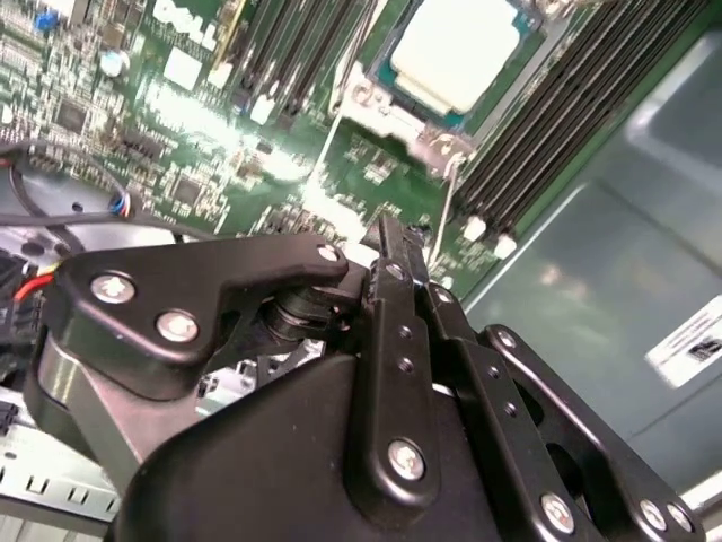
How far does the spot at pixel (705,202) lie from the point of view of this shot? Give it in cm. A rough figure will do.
16 centimeters from the camera.
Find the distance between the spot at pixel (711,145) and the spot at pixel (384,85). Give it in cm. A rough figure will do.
It comes to 13 centimeters.
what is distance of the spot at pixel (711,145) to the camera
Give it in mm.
Approximately 171 millimeters.
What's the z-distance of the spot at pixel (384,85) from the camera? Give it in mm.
About 195 millimeters from the camera.
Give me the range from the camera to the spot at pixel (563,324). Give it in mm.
It's 194 millimeters away.
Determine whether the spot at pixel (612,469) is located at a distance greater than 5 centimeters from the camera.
Yes.
